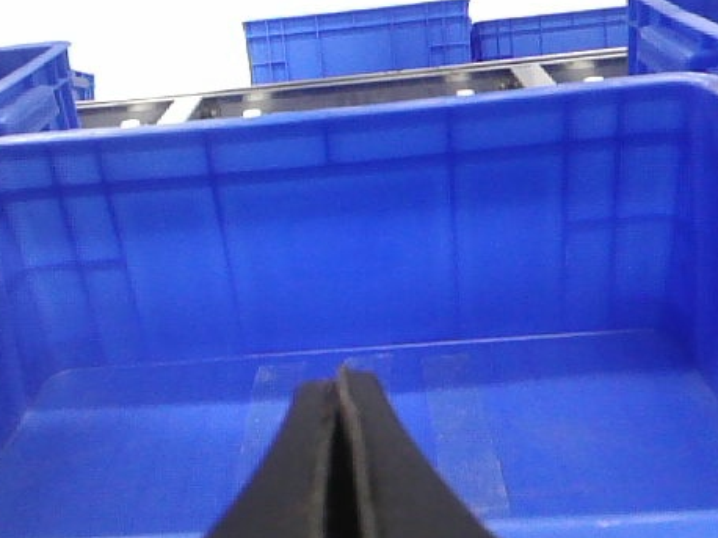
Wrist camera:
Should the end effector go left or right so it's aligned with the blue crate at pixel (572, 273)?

right

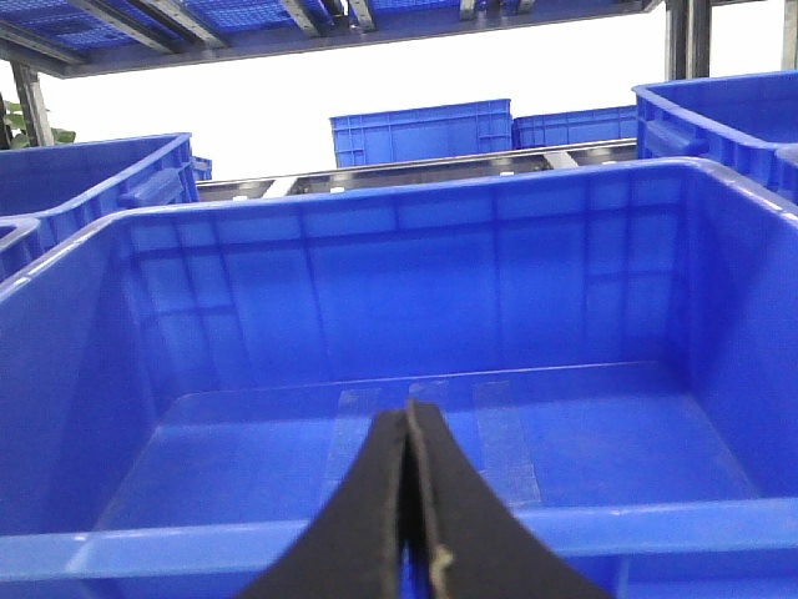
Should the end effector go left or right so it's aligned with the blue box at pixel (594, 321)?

right

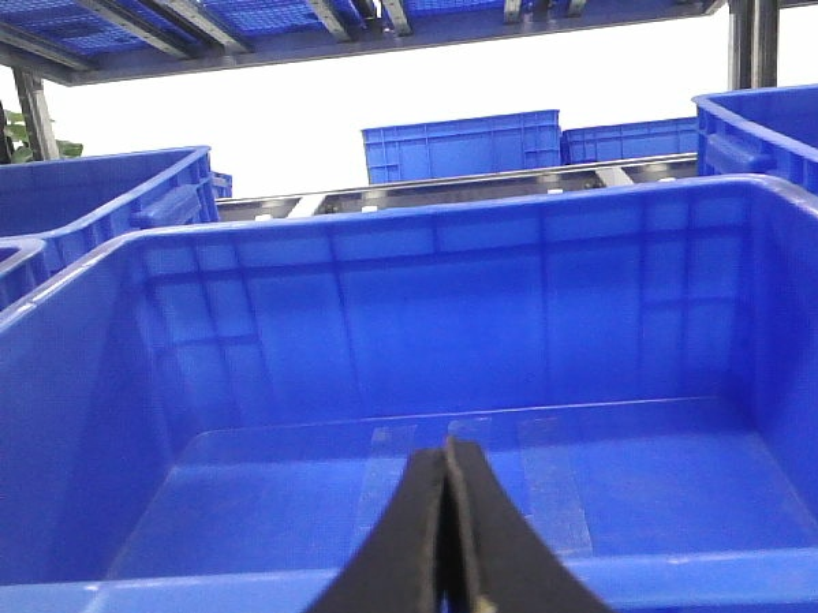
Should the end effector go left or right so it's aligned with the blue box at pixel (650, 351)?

right

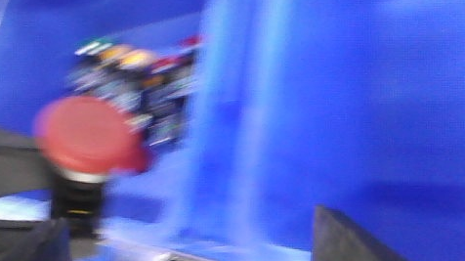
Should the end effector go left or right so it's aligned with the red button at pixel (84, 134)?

left

